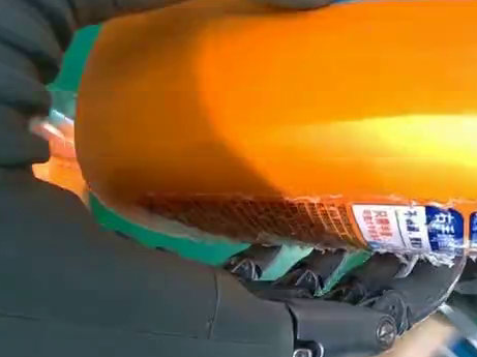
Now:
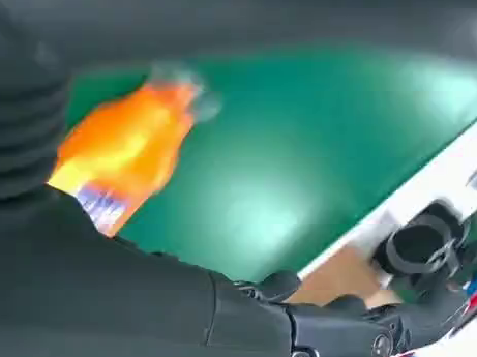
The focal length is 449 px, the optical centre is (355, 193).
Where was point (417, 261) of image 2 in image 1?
[468, 278]
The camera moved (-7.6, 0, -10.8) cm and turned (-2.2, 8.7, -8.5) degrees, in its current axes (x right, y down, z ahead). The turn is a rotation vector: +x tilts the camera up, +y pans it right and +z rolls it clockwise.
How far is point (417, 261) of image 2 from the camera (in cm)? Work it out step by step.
Same point in image 1: (468, 278)
Lens distortion: small
Corrected for the turn = (468, 278) rotated by (2.2, -8.7, 8.5) degrees = (385, 269)
Shift in x = 385 − 417 = -32 px
Pixels from centre = 385 − 355 = 30 px
Depth = (focal length × move right − pixels from centre × move ahead) ÷ shift = (449 × (-7.6) − 30 × (-10.8)) ÷ (-32) = (-3412.4 − (-324)) ÷ (-32) = -3088.4 ÷ (-32) = 96.5 cm
